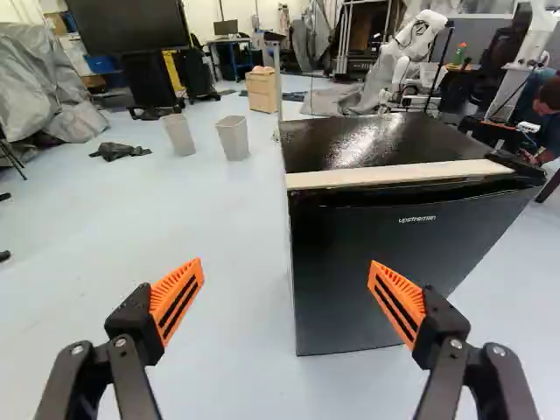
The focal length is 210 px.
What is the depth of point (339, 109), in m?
3.45
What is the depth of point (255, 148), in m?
2.61
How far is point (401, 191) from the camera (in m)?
0.37
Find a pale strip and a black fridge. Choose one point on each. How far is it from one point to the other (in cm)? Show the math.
Pale strip: pixel (376, 175), depth ≈ 38.5 cm
Black fridge: pixel (429, 227), depth ≈ 41.1 cm
Offset across the image ≈ 15.0 cm
Depth offset = 41.1 − 38.5 = 2.6 cm
Straight-line distance = √(offset across the image² + depth offset²) = √(15.0² + 2.6²) = 15.2 cm
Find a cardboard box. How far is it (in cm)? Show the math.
Location: (261, 83)
Edges: (260, 73), (262, 111)
Apparent span = √((262 − 260)² + (111 − 73)²) = 38 px
Real span ≈ 62.8 cm
Depth = focal length × real span ÷ apparent span = 210 × 62.8 ÷ 38 = 347.1 cm
